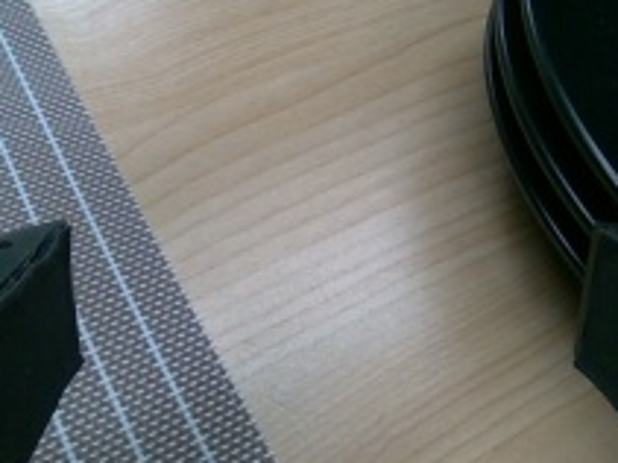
Between pixel (x=440, y=98) and pixel (x=519, y=344), which is further from where the shot was taken? Format: JSON
Answer: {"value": "pixel (x=440, y=98)"}
Quick one: depth of pixel (x=68, y=42)? Use metres. Format: JSON
Answer: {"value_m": 0.191}
Pixel (x=7, y=36) is how far from the camera? Use metres. Format: JSON
Answer: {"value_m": 0.188}
camera to pixel (x=288, y=227) distance pls
Use metres. Format: JSON
Answer: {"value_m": 0.171}
